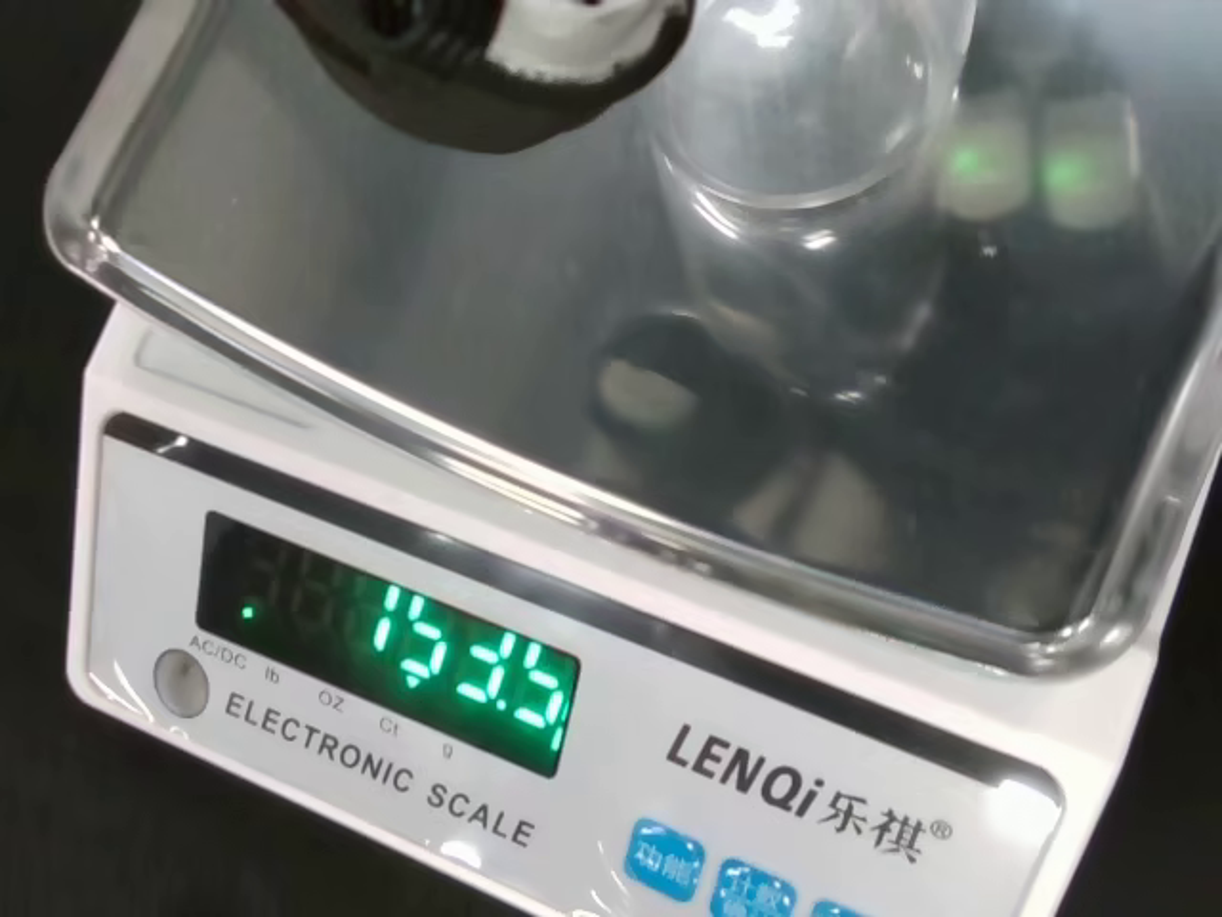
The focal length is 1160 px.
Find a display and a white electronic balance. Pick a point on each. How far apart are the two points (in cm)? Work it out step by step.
Display: pixel (472, 679), depth ≈ 20.7 cm
White electronic balance: pixel (642, 564), depth ≈ 18.8 cm
Difference across the image ≈ 3.7 cm
Depth difference = 20.7 − 18.8 = 1.9 cm
Straight-line distance = √(difference across the image² + depth difference²) = √(3.7² + 1.9²) = 4.2 cm
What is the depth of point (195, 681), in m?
0.230
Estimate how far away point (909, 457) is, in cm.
17.0
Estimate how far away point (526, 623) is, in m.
0.200
